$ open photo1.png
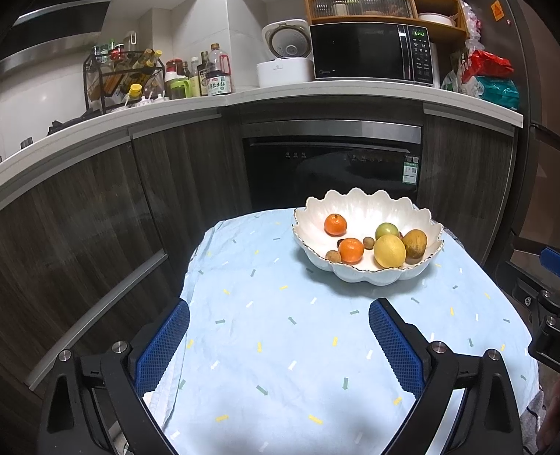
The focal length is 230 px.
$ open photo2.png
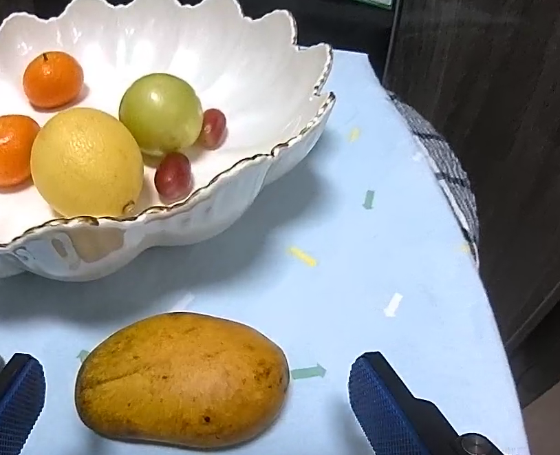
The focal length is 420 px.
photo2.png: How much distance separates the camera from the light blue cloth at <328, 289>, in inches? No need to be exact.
8 inches

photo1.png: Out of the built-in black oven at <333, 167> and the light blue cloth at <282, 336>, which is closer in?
the light blue cloth

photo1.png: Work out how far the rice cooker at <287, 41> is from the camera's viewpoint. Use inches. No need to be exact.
33 inches

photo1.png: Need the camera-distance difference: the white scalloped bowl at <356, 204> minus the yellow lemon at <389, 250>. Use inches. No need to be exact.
7 inches

